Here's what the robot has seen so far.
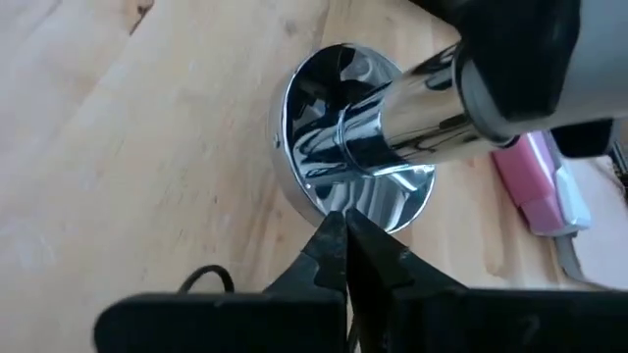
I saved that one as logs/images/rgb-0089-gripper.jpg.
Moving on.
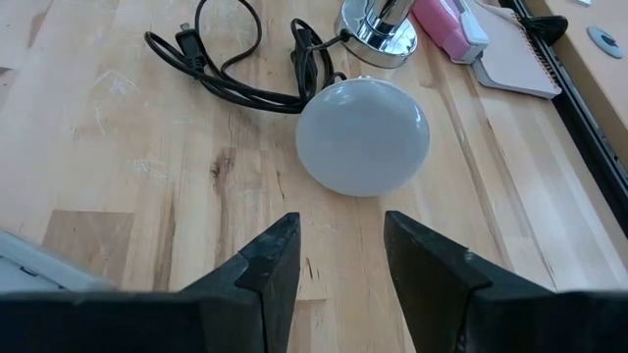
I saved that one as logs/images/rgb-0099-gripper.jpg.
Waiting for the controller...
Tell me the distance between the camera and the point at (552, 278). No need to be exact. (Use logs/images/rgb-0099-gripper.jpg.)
I'd estimate 29 centimetres.
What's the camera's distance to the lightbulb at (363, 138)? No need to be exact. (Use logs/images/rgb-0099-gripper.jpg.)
I'd estimate 23 centimetres.
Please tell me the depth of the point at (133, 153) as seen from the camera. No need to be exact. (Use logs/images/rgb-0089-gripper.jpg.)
I'd estimate 18 centimetres.
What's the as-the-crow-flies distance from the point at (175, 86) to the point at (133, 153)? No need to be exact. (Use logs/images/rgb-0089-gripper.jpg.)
I get 6 centimetres.
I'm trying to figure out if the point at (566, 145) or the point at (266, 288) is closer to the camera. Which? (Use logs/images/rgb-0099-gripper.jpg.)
the point at (266, 288)
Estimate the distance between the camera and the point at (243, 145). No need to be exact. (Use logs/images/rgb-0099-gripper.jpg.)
Approximately 25 centimetres.
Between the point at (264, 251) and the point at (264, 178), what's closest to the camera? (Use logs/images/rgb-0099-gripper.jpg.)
The point at (264, 251).
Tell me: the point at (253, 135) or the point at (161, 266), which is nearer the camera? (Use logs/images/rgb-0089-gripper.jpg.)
It's the point at (161, 266).
